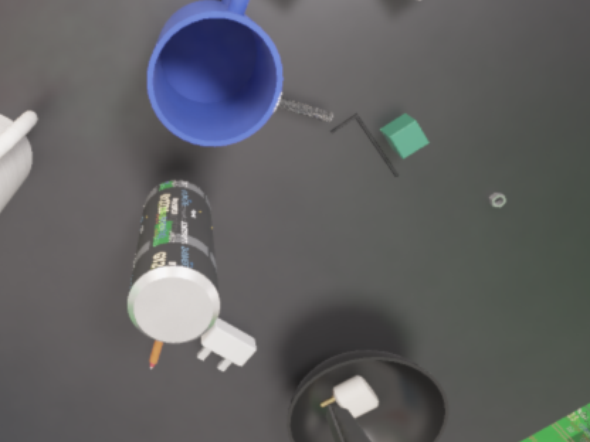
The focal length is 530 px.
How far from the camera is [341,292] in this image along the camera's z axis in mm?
477

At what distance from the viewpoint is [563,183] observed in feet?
1.527

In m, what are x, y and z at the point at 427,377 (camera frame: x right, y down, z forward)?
(0.103, 0.129, 0.490)

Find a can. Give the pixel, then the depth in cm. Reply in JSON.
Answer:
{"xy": [175, 265], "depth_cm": 28.9}

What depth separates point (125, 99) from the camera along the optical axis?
14.41 inches

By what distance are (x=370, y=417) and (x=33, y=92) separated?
42.0cm

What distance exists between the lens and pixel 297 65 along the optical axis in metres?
0.381

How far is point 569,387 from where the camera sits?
567mm

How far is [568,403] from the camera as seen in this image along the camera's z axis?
57.6cm

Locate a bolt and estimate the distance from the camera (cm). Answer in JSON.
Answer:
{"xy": [304, 109], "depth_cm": 38.4}

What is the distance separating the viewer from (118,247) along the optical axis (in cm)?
41.8

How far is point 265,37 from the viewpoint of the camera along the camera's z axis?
10.89 inches

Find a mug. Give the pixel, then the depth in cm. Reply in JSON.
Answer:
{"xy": [216, 65], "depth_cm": 36.5}

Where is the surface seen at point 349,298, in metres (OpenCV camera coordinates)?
(0.041, 0.065, 0.481)
